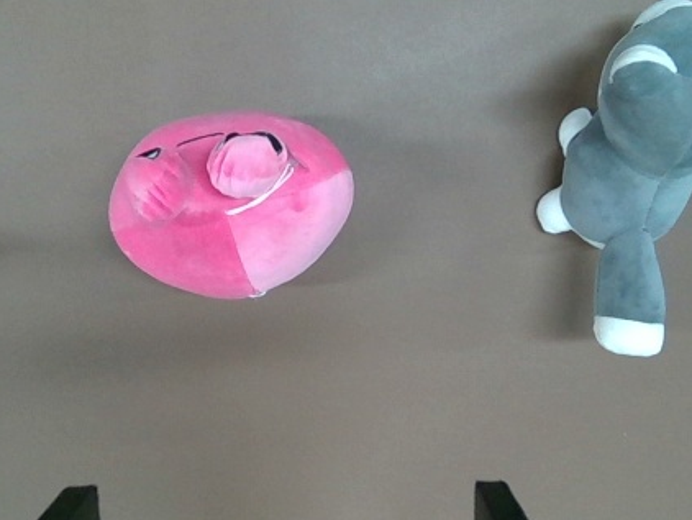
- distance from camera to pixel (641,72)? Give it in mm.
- Approximately 418 mm
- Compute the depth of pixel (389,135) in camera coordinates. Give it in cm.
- Approximately 56.9 cm
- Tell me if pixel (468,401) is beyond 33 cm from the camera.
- Yes
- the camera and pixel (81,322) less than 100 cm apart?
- Yes
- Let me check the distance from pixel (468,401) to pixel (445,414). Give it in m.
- Approximately 0.026 m
